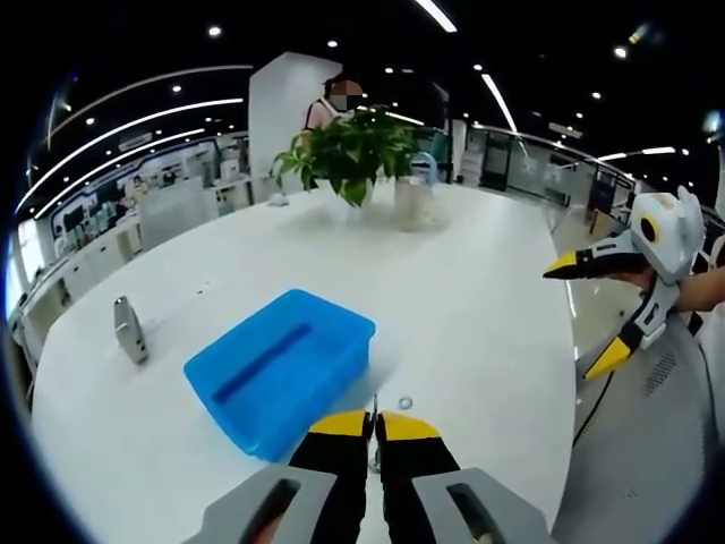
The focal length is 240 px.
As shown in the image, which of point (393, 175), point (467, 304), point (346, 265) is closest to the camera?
point (467, 304)

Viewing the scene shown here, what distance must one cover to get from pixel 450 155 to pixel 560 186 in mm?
4870

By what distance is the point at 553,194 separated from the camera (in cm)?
425.4

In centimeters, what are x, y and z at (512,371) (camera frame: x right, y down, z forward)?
(16.6, 9.1, 24.5)

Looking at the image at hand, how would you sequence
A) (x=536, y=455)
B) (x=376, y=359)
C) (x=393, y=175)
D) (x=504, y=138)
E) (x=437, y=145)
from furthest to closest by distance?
(x=504, y=138) > (x=437, y=145) > (x=393, y=175) > (x=376, y=359) > (x=536, y=455)

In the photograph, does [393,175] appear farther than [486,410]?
Yes

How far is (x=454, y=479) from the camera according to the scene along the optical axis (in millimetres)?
51

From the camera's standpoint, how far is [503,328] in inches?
12.16

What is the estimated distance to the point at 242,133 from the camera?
11.571 ft

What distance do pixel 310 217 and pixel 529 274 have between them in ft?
2.125

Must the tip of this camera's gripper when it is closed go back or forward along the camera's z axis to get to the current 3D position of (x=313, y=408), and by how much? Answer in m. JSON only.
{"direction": "forward", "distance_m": 0.072}

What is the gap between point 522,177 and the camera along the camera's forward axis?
14.641 ft

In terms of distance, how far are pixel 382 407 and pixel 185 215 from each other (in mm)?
1494

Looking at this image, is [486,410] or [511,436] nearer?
[511,436]

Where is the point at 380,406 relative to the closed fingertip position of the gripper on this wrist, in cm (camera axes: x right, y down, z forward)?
(0.1, 4.9, 10.1)

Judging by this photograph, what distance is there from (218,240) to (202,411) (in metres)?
0.568

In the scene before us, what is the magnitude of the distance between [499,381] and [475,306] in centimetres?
14.1

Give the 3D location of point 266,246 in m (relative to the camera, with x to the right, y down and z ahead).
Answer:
(-0.262, -0.119, 0.530)

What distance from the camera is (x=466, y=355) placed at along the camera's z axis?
271 millimetres

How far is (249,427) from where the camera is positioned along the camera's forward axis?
0.600 feet

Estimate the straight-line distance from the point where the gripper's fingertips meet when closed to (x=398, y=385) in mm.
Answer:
128

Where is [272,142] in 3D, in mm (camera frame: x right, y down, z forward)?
(-1395, -2087, 2550)

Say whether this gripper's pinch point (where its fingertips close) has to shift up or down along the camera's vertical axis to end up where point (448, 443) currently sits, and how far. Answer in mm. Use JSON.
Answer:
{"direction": "down", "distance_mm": 76}

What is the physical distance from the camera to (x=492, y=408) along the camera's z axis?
0.207m

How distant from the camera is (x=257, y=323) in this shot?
0.798ft

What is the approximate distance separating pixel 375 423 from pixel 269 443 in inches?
4.31

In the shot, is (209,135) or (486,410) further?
(209,135)
